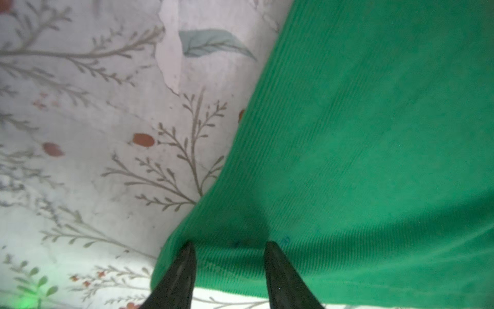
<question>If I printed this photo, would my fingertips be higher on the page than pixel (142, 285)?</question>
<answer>Yes.</answer>
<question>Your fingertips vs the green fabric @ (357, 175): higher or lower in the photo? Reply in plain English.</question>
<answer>In the photo, the fingertips appear lower than the green fabric @ (357, 175).</answer>
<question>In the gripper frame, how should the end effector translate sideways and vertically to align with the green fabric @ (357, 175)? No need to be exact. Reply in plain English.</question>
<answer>To center the green fabric @ (357, 175) on the tool axis, the gripper moves 6cm to the right and 4cm up.</answer>
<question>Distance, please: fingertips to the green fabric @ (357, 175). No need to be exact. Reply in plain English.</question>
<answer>The separation between the fingertips and the green fabric @ (357, 175) measures 8cm.</answer>
